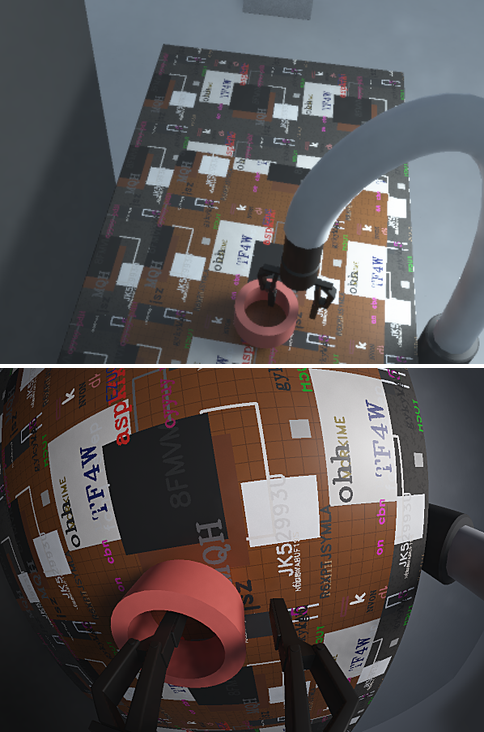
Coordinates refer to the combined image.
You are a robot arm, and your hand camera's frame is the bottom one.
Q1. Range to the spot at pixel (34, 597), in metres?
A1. Around 0.177 metres

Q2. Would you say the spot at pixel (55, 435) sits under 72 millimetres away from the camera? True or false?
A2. False

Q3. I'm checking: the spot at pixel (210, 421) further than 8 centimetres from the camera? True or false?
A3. True

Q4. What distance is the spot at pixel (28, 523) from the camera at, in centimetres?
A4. Around 14.2 centimetres

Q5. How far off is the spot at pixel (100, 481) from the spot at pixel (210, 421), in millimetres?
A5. Around 101 millimetres

